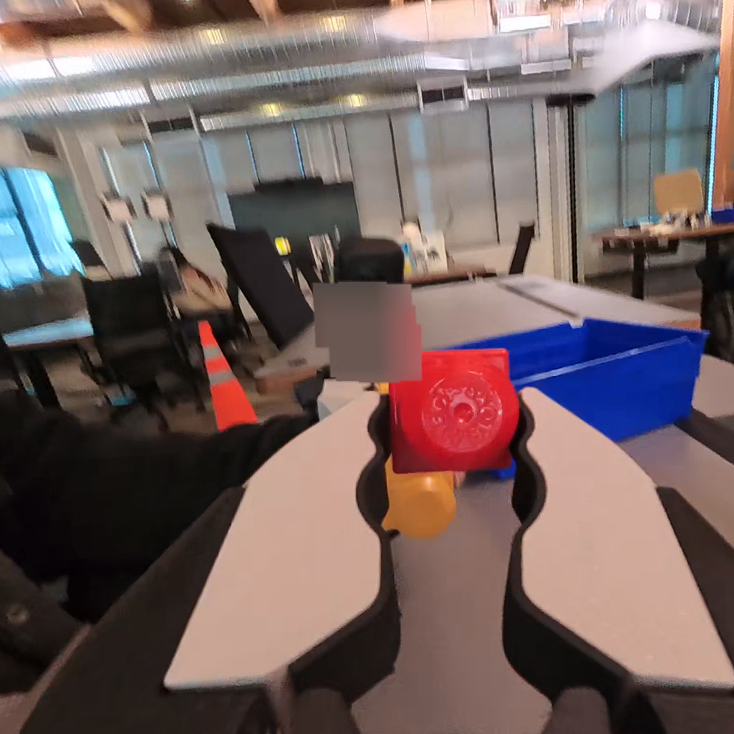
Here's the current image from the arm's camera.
The surface at x=68, y=54 lies at a distance from the surface at x=2, y=683 of about 6.439 meters.
The surface at x=115, y=327 lies at a distance from the surface at x=68, y=436 of about 3.335 meters.
In camera coordinates, the surface at x=2, y=683 has a depth of 0.351 meters.
Going straight from the surface at x=547, y=297 to the surface at x=122, y=539 covers 1.104 meters.
